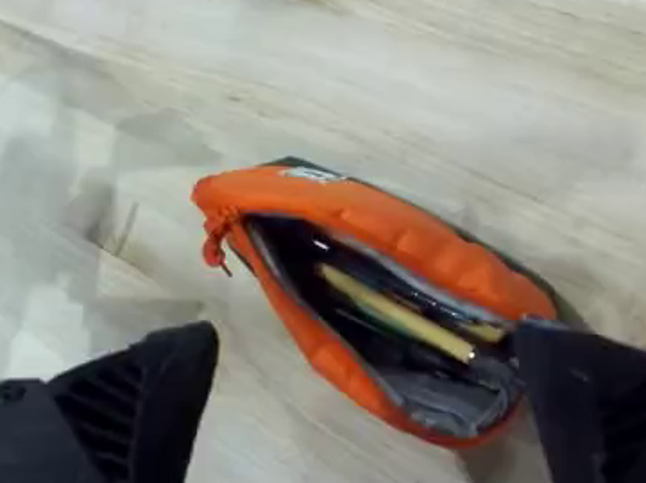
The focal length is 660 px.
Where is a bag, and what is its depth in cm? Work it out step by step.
Position in the image: (399, 301)
Edges: (315, 367), (411, 204)
Size in the image = sqrt((411 - 315)^2 + (367 - 204)^2) = 189 px
True size ≈ 9.6 cm
Distance = focal length * true size / size in the image = 660 * 9.6 / 189 = 33.5 cm
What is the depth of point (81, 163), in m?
0.54
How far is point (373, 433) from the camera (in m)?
0.40
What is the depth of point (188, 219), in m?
0.48
